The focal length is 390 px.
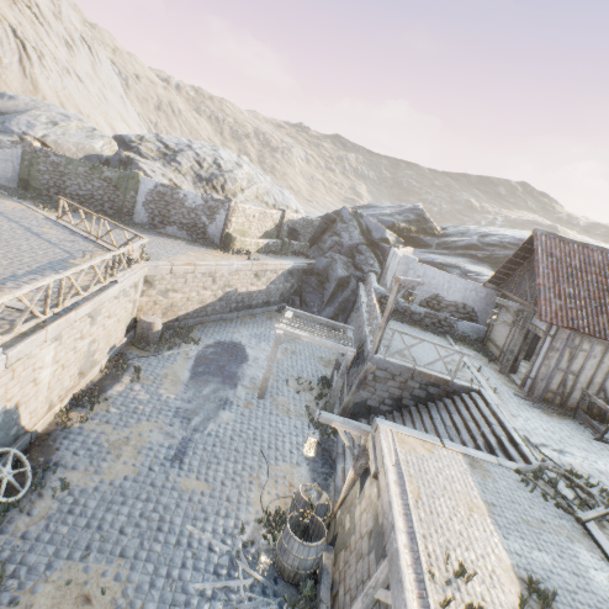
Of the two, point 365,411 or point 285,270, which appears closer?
point 365,411

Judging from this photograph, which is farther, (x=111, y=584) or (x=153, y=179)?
(x=153, y=179)

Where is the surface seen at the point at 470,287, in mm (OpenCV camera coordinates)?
(8422, -913, 20264)

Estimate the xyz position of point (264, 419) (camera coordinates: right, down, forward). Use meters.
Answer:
(-1.48, 4.14, 14.58)

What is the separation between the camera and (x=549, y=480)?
9.81m

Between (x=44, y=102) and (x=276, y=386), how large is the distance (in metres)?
28.9

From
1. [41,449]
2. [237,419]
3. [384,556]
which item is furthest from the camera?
[237,419]

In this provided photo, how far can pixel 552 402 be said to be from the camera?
1472 cm

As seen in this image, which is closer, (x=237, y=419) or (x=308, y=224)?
(x=237, y=419)

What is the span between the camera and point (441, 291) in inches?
814

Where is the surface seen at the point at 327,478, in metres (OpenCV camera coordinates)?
(0.69, 5.38, 12.60)

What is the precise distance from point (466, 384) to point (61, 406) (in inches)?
525

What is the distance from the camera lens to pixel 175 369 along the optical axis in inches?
632

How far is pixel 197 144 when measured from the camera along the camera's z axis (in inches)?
1418

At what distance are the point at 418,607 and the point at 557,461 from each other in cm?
739

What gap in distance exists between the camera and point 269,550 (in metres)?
9.64

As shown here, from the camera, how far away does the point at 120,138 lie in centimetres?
3051

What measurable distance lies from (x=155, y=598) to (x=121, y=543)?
1446mm

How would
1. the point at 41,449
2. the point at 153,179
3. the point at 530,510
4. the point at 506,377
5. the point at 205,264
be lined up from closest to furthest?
the point at 530,510
the point at 41,449
the point at 506,377
the point at 205,264
the point at 153,179

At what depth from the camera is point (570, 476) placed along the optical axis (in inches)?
391

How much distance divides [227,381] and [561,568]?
12000mm

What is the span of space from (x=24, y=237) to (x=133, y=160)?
41.5ft

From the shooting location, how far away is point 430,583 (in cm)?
609
